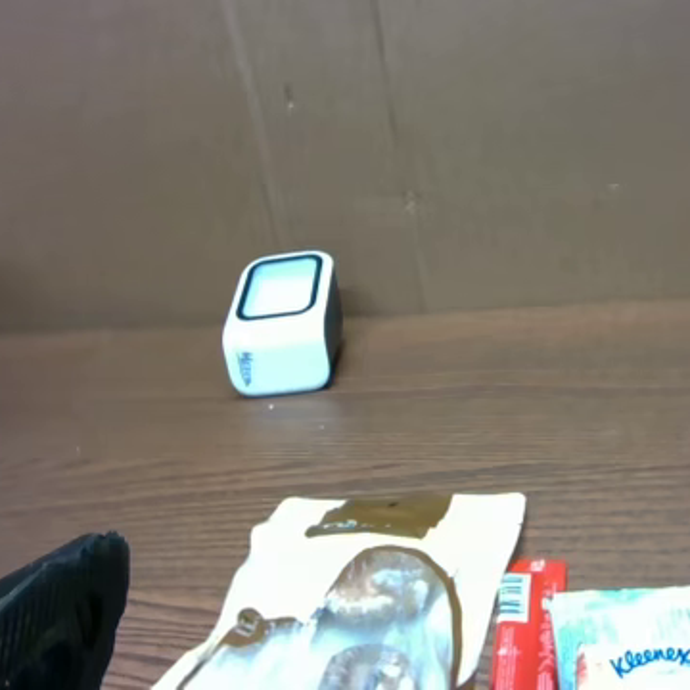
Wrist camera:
Distance from the fingertips to the red bar wrapper: 20.7 cm.
Measured against the claw, the barcode lies right.
The axial distance from the jaws to the barcode is 15.8 cm.
Looking through the wrist camera, the vertical separation between the gripper's forward line and the barcode is 16.6 cm down.
